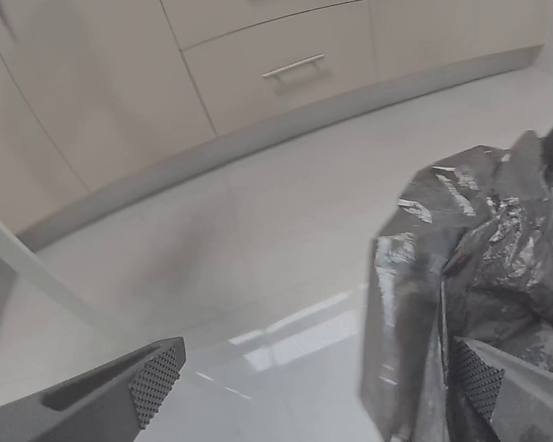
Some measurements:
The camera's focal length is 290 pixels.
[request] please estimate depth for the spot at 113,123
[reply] Along the camera's viewing axis, the spot at 113,123 is 599 millimeters out.
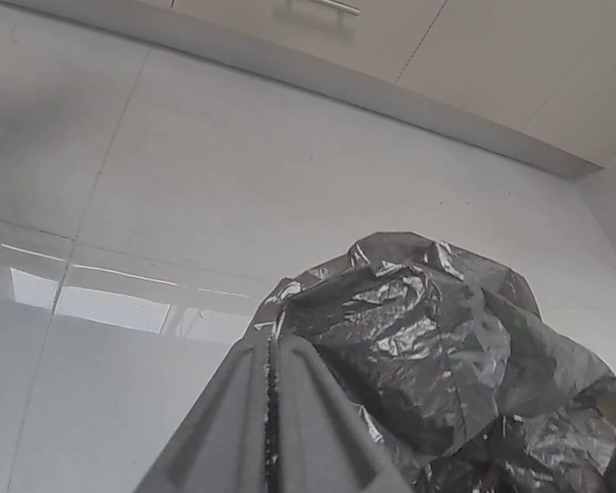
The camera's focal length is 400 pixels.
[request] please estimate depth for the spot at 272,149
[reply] Along the camera's viewing axis, the spot at 272,149 is 658 millimeters out.
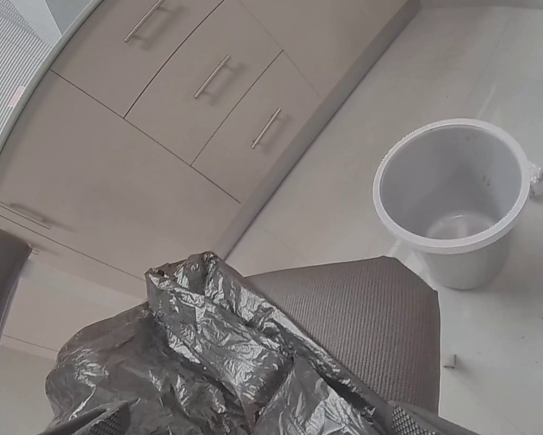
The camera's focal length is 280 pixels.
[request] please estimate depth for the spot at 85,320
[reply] Along the camera's viewing axis, the spot at 85,320 is 730 millimeters out.
